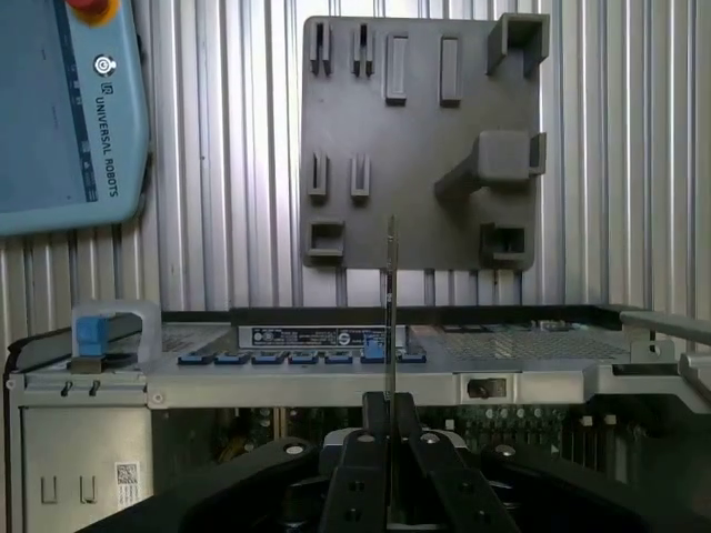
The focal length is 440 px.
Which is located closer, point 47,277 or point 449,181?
point 449,181

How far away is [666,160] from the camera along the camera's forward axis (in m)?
0.393

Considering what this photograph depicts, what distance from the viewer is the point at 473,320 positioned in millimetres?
375

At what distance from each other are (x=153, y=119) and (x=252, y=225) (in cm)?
12.8

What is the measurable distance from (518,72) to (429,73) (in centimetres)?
7.9

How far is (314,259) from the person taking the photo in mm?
384

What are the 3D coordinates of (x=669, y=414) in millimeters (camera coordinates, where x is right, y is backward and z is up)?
(227, -312, -104)

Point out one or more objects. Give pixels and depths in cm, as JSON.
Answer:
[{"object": "light-blue teach pendant", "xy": [67, 111], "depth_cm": 34.8}, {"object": "holder plate", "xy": [422, 200], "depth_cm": 38.4}]

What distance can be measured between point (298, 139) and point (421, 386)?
0.835 ft

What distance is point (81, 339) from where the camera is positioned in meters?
0.225

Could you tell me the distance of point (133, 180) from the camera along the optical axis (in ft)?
1.156

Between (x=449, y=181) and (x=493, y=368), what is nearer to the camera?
(x=493, y=368)

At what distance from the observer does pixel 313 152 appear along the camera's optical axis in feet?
1.204

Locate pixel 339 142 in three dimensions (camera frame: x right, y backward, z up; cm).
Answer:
(-1.3, -38.0, 11.2)

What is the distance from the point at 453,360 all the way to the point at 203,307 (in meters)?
0.236

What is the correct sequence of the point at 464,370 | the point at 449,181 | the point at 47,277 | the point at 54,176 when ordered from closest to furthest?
the point at 464,370
the point at 449,181
the point at 54,176
the point at 47,277

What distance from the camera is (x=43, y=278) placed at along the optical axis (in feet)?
1.252

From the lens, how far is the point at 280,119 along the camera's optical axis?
38.5 cm
